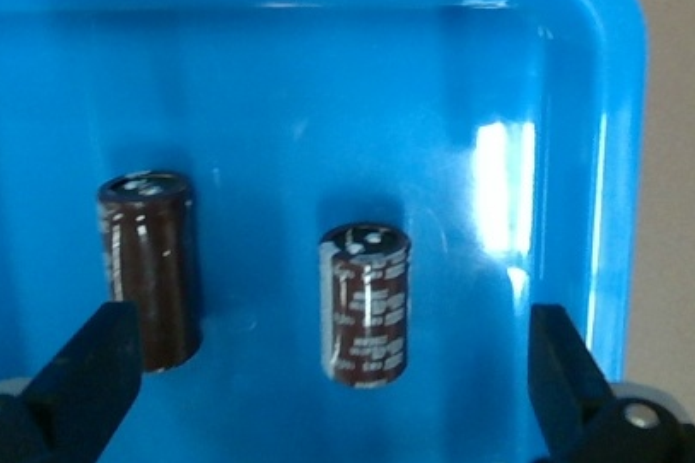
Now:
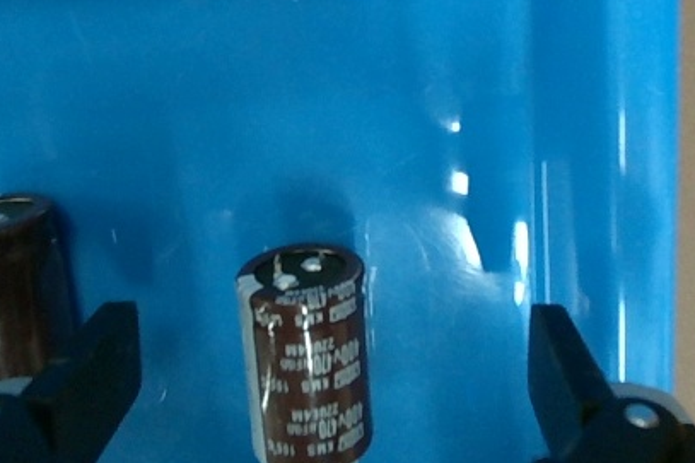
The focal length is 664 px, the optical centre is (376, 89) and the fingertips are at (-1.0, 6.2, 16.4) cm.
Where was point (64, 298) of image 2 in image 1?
[192, 248]
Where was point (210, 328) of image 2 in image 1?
[297, 277]
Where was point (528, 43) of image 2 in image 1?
[539, 90]
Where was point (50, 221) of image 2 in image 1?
[188, 194]
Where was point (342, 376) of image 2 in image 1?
[391, 317]
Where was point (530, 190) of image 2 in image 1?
[532, 196]
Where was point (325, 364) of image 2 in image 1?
[380, 308]
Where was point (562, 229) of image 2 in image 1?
[554, 229]
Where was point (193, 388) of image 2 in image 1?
[279, 320]
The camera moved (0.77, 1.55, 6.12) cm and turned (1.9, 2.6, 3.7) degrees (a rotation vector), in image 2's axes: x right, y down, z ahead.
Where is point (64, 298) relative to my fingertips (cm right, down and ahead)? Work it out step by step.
In image 1: (192, 248)
Lens distortion: small
Corrected for the turn = (192, 248) rotated by (-1.9, -2.6, -3.7) degrees = (169, 287)
Shift in x = 169 − 64 = 105 px
Pixels from centre = 169 − 376 = -207 px
Depth = (focal length × move right − pixels from centre × move ahead) / shift = (664 × 0.77 − (-207) × 6.12) / 105 = (511.28 − (-1266.84)) / 105 = 1778.12 / 105 = 16.9 cm
Right of the camera = (x − centre x) × depth / focal length = (64 − 376) × 16.9 / 664 = -7.9 cm
Down from the camera = (y − centre y) × depth / focal length = (298 − 89) × 16.9 / 664 = 5.3 cm
From the fingertips = (right, down, depth) − fingertips = (-7.9, 5.3, 16.9) − (-1.0, 6.2, 16.4) = (-6.9, -0.9, 0.5) cm
Between the fingers? no
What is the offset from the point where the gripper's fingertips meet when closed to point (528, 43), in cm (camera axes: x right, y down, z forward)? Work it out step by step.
In image 1: (539, 90)
Lens distortion: small
Corrected for the turn = (539, 90) rotated by (-1.9, -2.6, -3.7) degrees = (508, 102)
Shift in y = 102 − 43 = 59 px
Pixels from centre = 102 − 89 = 13 px
Depth = (focal length × move down − pixels from centre × move ahead) / shift = (664 × 1.55 − 13 × 6.12) / 59 = (1029.2 − 79.56) / 59 = 949.64 / 59 = 16.1 cm
Right of the camera = (x − centre x) × depth / focal length = (528 − 376) × 16.1 / 664 = 3.7 cm
Down from the camera = (y − centre y) × depth / focal length = (43 − 89) × 16.1 / 664 = -1.1 cm
From the fingertips = (right, down, depth) − fingertips = (3.7, -1.1, 16.1) − (-1.0, 6.2, 16.4) = (4.7, -7.3, -0.3) cm
Between the fingers? no
